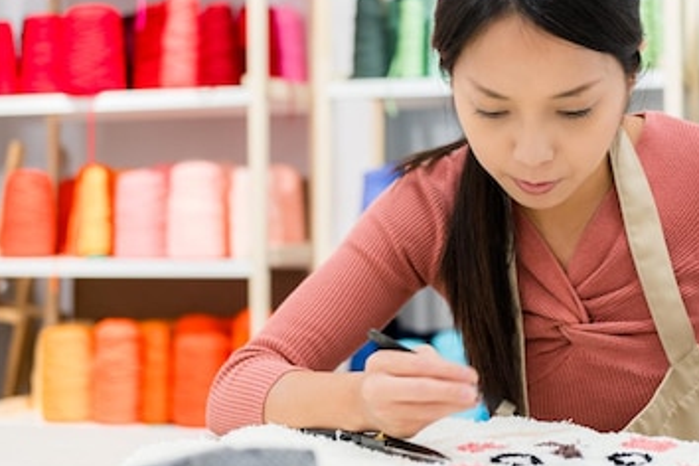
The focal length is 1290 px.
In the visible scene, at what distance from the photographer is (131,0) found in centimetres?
340

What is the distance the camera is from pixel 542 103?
4.10ft

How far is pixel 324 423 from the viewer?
1.25m

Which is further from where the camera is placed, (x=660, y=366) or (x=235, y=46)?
(x=235, y=46)

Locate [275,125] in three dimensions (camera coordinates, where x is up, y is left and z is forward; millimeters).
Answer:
(272, 187, 3271)

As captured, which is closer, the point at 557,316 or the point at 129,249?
the point at 557,316

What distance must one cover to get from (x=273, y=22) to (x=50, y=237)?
0.73 m

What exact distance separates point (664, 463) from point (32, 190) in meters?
2.25

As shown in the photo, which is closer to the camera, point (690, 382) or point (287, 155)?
point (690, 382)

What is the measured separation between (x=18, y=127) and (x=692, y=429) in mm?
2498

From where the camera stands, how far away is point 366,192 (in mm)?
2763

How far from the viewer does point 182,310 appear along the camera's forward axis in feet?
10.8

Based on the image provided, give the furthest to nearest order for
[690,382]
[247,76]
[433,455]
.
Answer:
1. [247,76]
2. [690,382]
3. [433,455]

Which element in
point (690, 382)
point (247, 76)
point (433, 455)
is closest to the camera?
point (433, 455)

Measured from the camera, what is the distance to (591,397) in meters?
1.45

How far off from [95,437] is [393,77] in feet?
4.79

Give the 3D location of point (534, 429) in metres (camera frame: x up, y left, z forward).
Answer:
(-0.19, -0.18, 1.23)

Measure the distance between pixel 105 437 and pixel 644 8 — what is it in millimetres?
1562

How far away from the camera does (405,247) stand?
1501mm

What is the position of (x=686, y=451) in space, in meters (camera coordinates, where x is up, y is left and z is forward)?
(-0.18, -0.28, 1.10)

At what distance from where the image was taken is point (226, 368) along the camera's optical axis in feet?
4.60

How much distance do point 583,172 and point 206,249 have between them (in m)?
1.72

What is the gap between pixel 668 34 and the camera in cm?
252
